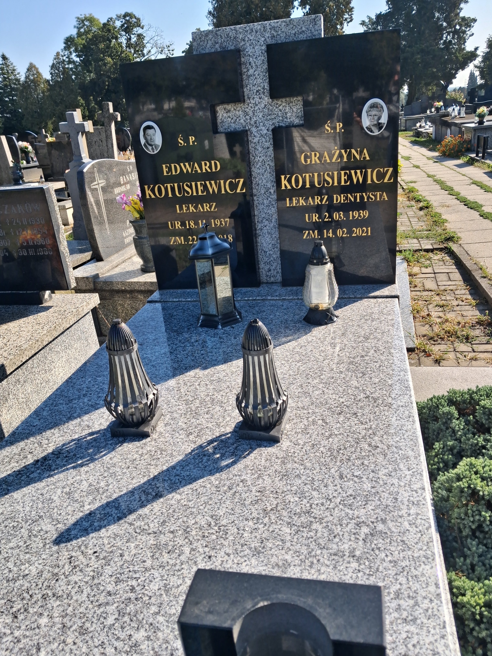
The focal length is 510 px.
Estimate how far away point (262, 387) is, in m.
1.116
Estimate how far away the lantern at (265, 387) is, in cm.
117.7
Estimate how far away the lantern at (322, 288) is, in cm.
175.6
